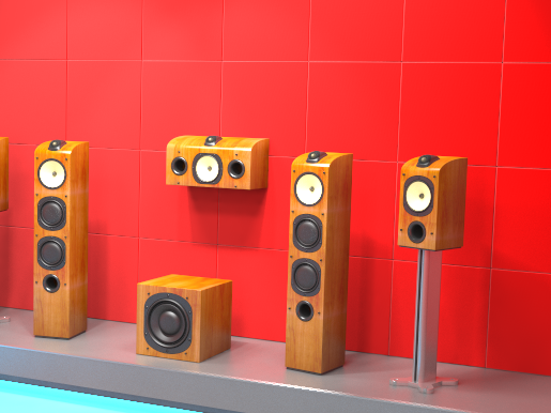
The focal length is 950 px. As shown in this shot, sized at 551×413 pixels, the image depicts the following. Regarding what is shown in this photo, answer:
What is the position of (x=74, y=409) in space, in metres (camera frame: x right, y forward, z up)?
(-0.98, 4.65, -0.99)

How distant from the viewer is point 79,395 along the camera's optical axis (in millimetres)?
4881

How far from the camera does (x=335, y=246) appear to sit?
4464 mm

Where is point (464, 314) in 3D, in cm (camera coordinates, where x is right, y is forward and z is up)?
(94, 470, -54)

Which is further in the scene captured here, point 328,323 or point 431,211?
point 328,323

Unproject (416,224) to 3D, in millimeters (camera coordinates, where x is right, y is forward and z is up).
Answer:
(628, 4207, -79)

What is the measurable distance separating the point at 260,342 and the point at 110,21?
6.53ft

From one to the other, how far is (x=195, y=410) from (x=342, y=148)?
152cm

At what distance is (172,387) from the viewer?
4479 mm

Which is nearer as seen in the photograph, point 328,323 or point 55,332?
point 328,323

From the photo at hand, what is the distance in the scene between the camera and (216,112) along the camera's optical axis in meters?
5.17

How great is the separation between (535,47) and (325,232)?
1.33 m

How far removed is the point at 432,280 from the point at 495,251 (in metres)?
0.51

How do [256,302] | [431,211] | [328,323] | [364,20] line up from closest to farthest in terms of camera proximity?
1. [431,211]
2. [328,323]
3. [364,20]
4. [256,302]

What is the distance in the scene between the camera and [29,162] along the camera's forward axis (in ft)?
18.6

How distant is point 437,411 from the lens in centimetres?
398

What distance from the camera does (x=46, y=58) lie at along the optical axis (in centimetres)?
559

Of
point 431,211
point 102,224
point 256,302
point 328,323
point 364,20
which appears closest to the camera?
point 431,211

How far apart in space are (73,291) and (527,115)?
8.20 ft

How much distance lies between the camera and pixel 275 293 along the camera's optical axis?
5.10 meters

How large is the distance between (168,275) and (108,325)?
0.64 meters

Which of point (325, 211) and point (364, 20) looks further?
point (364, 20)

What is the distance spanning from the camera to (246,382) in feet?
14.2
